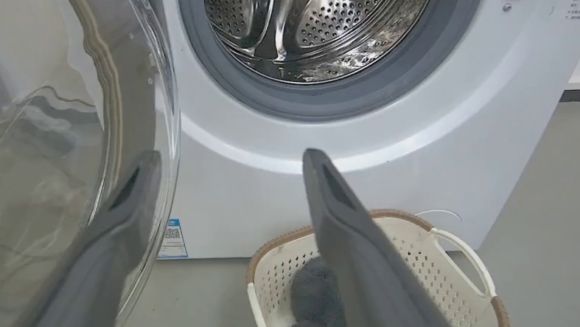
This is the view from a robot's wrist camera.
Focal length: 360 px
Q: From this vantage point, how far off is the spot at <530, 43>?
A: 0.458 m
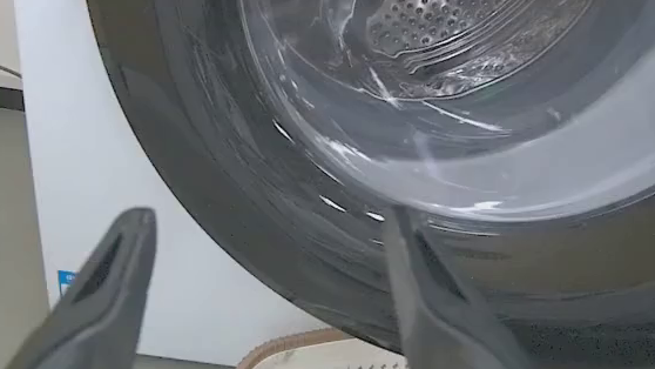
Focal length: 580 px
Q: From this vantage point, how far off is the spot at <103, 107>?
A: 0.452 m
